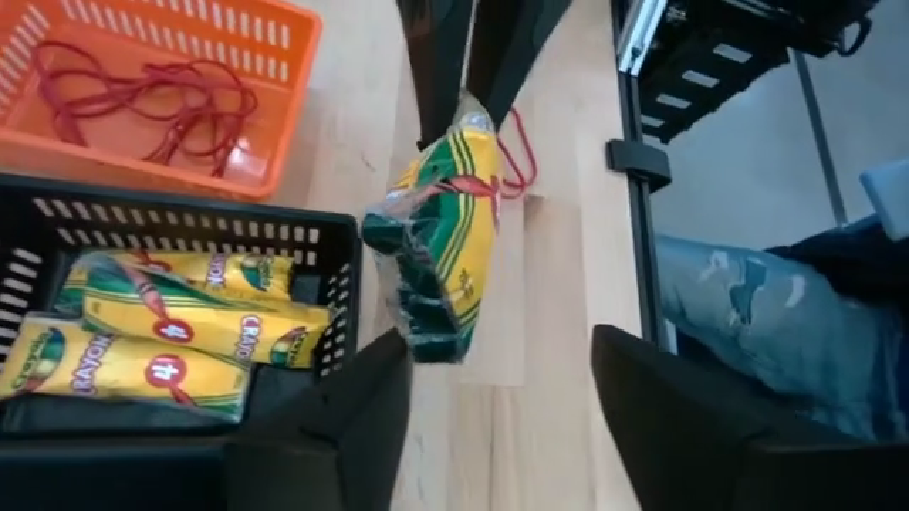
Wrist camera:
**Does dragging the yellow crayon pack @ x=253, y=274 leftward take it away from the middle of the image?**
Yes.

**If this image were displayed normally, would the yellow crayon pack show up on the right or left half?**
Left.

